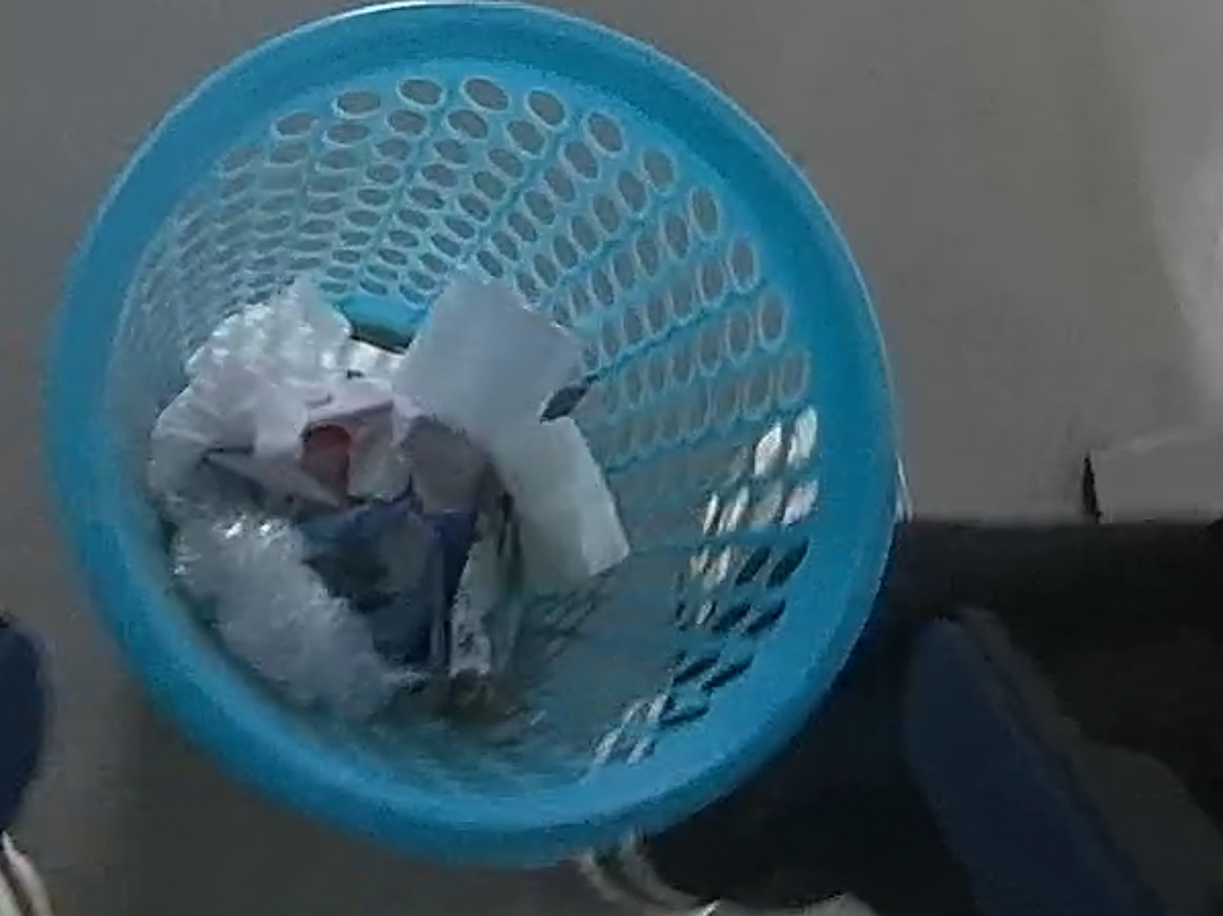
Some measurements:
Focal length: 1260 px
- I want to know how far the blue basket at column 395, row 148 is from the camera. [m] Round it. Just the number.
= 0.45
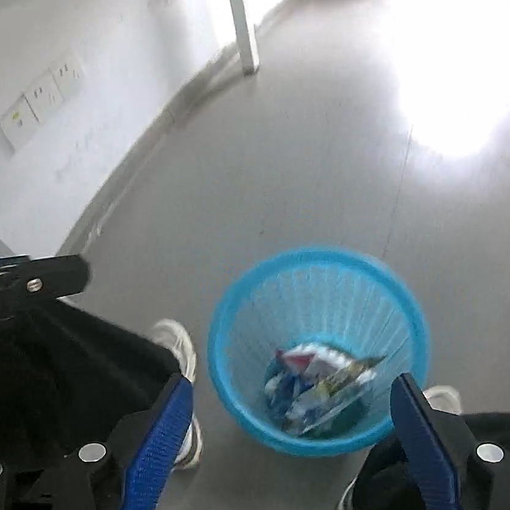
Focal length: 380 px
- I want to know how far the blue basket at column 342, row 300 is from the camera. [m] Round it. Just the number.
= 0.56
